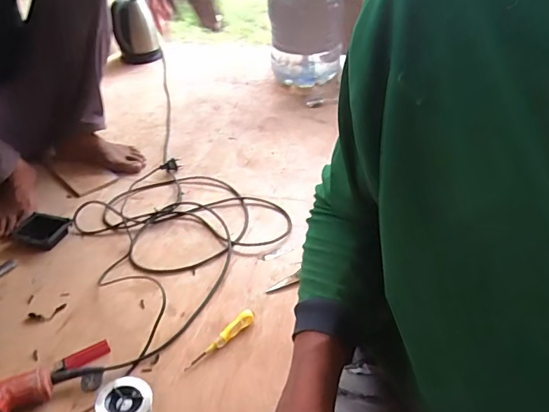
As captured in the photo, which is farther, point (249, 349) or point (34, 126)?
point (34, 126)

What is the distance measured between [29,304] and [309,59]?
1.09m

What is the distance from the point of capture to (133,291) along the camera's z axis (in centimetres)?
78.8

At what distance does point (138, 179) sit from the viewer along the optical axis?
1096mm

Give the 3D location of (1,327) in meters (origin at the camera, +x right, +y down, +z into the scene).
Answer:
(-0.448, 0.200, 0.727)

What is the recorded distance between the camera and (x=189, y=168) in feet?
3.69

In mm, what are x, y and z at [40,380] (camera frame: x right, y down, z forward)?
(-326, 242, 615)

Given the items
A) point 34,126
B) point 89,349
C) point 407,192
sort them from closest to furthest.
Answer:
point 407,192 < point 89,349 < point 34,126

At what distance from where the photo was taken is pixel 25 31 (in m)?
1.03

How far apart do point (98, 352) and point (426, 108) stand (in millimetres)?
628

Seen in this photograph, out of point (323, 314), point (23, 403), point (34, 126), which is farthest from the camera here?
point (34, 126)

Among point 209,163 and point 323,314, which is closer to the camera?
point 323,314

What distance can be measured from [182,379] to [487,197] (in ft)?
1.77

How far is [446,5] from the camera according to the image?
21.2 cm

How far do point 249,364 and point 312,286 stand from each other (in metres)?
0.31

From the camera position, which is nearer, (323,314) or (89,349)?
(323,314)

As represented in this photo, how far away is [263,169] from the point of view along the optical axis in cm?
111.4

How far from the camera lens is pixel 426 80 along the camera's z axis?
0.756 feet

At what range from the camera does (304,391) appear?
13.44 inches

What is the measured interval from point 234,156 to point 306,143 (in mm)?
197

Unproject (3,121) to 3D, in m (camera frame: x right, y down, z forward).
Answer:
(-0.626, -0.195, 1.023)

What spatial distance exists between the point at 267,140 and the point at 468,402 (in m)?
0.96

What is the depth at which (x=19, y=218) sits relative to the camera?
0.92 meters
